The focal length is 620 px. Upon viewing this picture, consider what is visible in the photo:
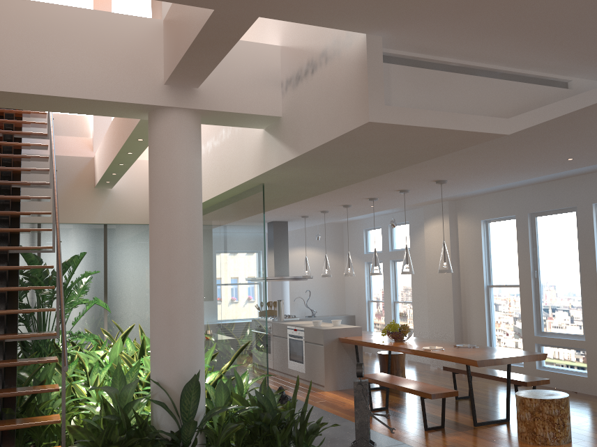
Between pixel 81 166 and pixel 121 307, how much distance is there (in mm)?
1807

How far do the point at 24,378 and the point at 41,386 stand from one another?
0.59 meters

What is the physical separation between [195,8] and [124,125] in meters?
2.45

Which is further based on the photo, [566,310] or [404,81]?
[566,310]

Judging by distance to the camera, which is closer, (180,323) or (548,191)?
(180,323)

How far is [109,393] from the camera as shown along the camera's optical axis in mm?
3682

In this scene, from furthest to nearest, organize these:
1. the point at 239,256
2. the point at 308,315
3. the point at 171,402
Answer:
the point at 308,315 > the point at 239,256 > the point at 171,402

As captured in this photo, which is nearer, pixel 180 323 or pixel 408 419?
pixel 180 323

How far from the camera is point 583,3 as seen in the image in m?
2.74

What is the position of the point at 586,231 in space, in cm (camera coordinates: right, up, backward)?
(355, -10, -753)

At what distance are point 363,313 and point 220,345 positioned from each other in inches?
281

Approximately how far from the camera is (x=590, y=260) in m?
7.46

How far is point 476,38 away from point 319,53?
88 cm

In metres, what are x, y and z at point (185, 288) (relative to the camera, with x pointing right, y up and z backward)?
(-0.67, -0.39, -3.72)

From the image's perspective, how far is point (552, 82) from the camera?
3752 millimetres

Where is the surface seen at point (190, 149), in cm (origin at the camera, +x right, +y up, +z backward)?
(-66, 45, -382)

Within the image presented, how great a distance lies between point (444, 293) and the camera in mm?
9932

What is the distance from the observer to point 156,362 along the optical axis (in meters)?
3.69

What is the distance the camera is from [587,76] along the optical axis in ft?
12.3

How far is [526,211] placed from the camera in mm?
8459

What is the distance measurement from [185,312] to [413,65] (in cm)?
193

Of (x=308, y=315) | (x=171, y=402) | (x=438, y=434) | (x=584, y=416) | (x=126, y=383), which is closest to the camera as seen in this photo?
(x=171, y=402)

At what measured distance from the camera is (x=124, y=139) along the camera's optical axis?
5.29 m
